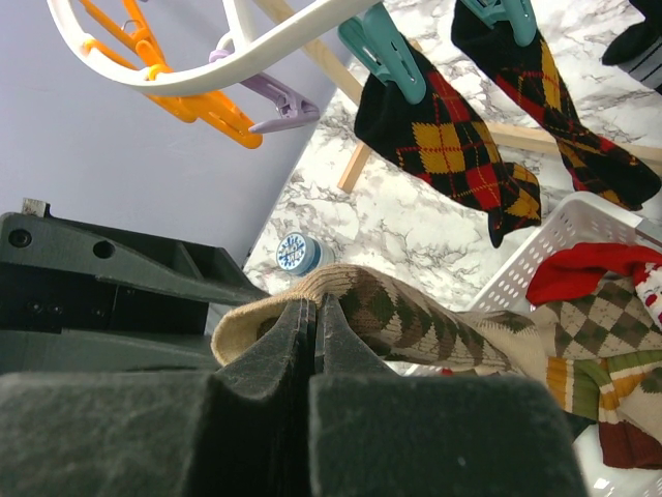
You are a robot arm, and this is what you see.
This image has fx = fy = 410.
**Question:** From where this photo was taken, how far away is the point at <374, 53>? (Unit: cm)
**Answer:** ~20.0 centimeters

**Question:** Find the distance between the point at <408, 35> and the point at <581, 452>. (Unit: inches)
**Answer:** ~26.2 inches

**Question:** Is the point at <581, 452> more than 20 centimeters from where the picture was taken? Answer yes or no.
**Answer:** yes

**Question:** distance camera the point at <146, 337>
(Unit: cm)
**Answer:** ~18.3 centimeters

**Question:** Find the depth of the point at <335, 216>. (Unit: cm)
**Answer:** ~68.5 centimeters

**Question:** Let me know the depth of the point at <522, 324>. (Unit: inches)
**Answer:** ~15.4 inches

